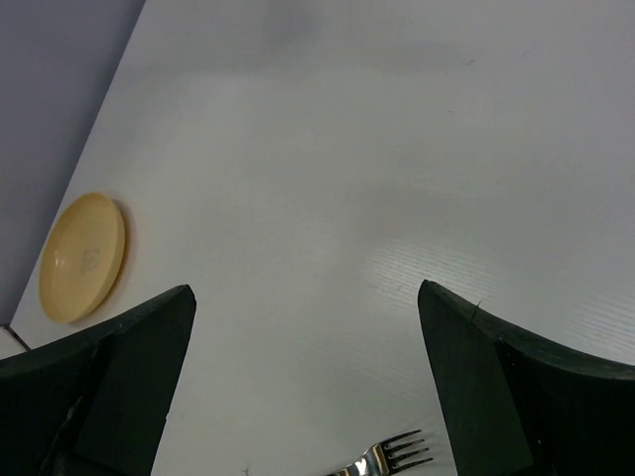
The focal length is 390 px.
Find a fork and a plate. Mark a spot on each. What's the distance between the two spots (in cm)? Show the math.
Fork: at (380, 460), depth ~ 30.1 cm
Plate: at (82, 255), depth ~ 60.3 cm
Offset in the image plane ~ 43.9 cm
Depth offset = 60.3 - 30.1 = 30.2 cm
Distance = sqrt(offset in the image plane**2 + depth offset**2) = sqrt(43.9**2 + 30.2**2) = 53.3 cm
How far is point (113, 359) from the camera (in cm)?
9.1
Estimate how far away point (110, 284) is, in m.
0.54
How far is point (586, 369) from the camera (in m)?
0.07
